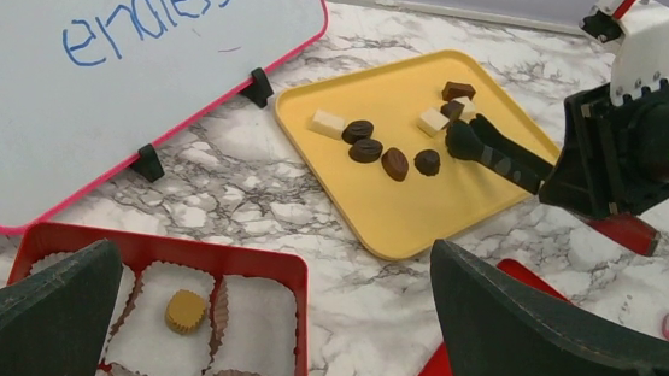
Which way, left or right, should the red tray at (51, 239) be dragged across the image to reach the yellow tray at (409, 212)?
Right
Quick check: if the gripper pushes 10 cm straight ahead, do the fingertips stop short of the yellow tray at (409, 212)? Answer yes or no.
Yes
